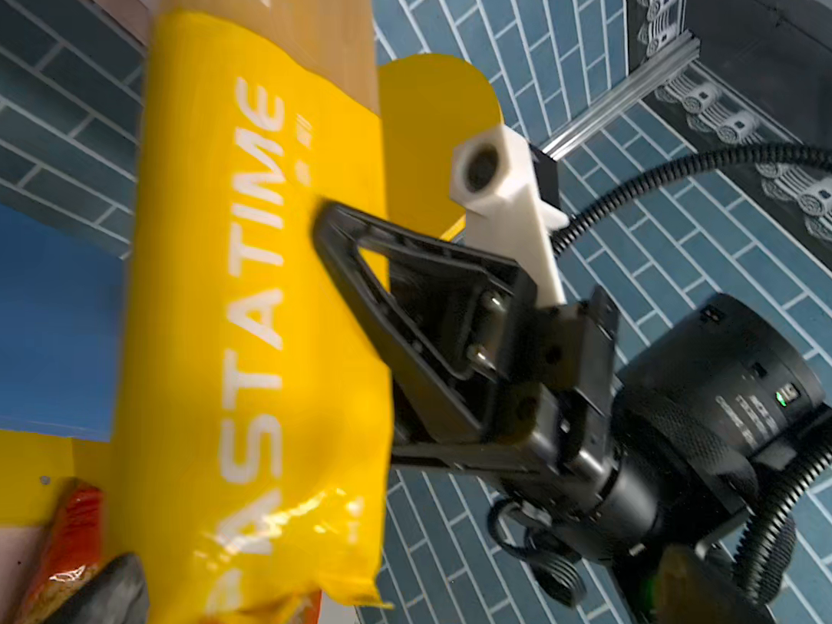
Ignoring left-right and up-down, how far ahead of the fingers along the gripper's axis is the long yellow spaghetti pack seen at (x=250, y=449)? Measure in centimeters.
2.6 cm
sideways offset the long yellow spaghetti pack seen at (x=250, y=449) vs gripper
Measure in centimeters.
3.2 cm to the left
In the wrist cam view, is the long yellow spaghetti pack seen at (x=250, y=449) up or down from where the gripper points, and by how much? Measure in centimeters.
0.3 cm up
